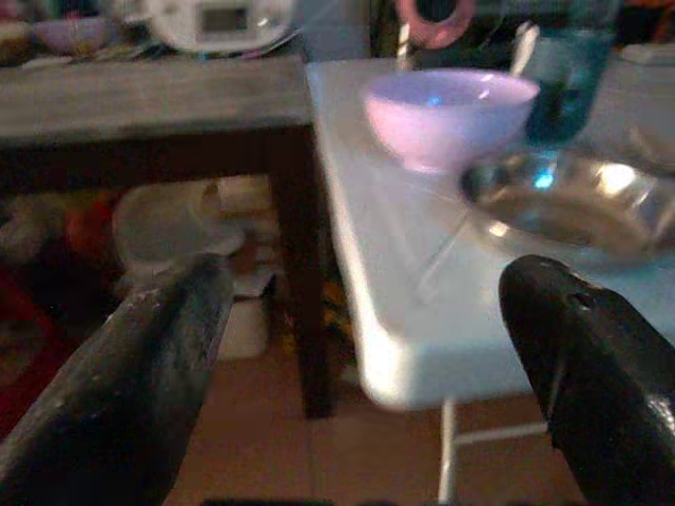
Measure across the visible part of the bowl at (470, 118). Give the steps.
True size: about 12.0 cm
Endpoints: (370, 125), (529, 115)
Size in the image = sqrt((529 - 370)^2 + (125 - 115)^2) = 159 px
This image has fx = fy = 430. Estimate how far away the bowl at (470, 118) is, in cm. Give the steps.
Depth = focal length * true size / size in the image = 430 * 12.0 / 159 = 32.5 cm
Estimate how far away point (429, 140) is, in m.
0.320
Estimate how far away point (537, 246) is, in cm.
23.4
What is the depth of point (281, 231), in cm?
64.4
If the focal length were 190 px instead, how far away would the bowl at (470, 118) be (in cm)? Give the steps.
Depth = focal length * true size / size in the image = 190 * 12.0 / 159 = 14.3 cm
